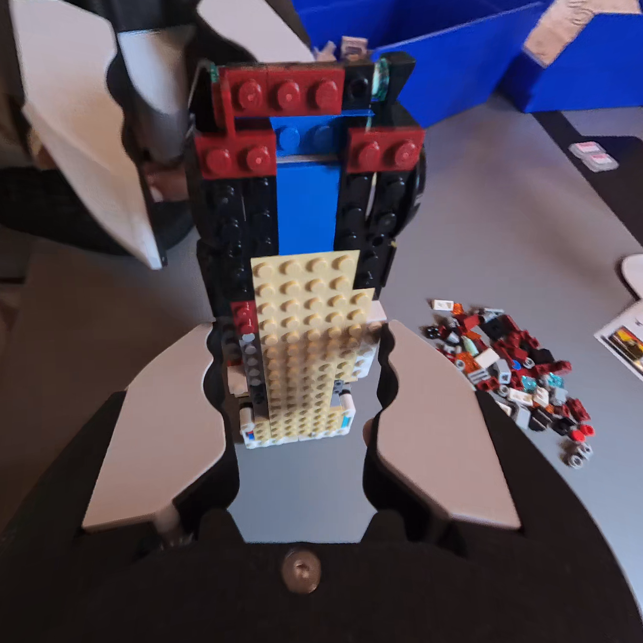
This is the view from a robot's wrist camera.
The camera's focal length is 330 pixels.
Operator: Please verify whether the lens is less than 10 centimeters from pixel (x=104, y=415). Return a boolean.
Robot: true
